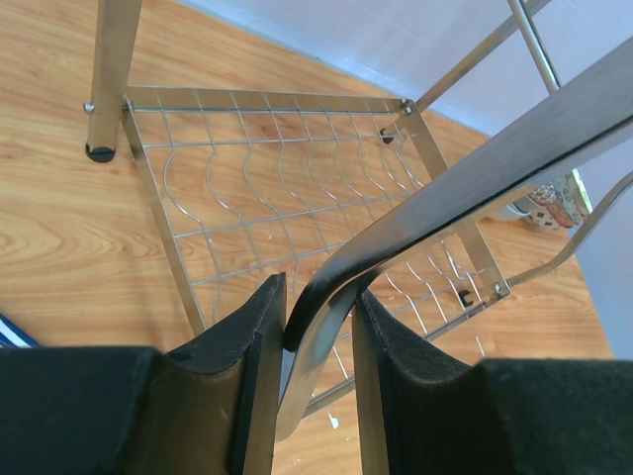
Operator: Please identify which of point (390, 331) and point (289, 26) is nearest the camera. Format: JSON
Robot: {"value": "point (390, 331)"}
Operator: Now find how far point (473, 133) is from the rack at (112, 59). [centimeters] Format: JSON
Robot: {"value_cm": 65.9}
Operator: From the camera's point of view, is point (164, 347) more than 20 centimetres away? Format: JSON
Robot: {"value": true}
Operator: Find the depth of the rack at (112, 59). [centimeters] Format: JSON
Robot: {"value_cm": 25.6}
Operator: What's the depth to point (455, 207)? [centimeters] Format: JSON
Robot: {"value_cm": 8.1}
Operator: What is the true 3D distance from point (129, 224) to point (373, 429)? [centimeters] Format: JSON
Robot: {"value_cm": 31.7}
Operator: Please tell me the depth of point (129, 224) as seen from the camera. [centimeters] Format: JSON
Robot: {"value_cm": 33.2}
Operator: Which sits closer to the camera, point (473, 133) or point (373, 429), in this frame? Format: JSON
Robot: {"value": "point (373, 429)"}
